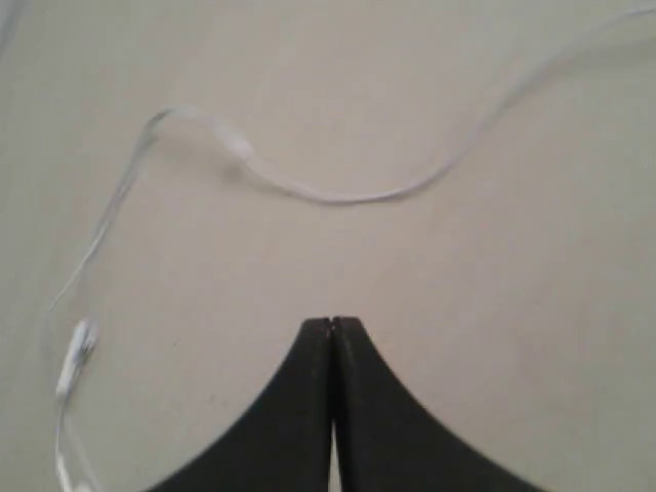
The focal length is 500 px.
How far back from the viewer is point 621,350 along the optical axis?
212 millimetres

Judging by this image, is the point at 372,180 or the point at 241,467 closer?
the point at 241,467

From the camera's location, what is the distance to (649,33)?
20.4 cm

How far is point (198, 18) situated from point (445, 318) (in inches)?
8.18

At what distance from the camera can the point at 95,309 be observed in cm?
31.2

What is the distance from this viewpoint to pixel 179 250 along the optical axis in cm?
28.9

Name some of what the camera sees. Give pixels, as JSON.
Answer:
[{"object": "cable", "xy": [338, 197]}]

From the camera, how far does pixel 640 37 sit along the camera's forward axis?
206 mm

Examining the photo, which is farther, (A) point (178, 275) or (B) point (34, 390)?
(B) point (34, 390)

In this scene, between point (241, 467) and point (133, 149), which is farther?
point (133, 149)

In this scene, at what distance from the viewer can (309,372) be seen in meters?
0.090

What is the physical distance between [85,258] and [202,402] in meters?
0.114

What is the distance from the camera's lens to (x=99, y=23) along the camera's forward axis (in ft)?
1.007

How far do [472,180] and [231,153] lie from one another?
0.128m

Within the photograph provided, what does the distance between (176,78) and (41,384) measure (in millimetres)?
216

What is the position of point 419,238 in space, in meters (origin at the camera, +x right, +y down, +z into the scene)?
(0.044, 0.007, 0.240)

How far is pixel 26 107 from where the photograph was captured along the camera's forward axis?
328 mm

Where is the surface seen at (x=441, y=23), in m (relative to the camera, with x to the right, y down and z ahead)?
(0.053, -0.092, 0.235)
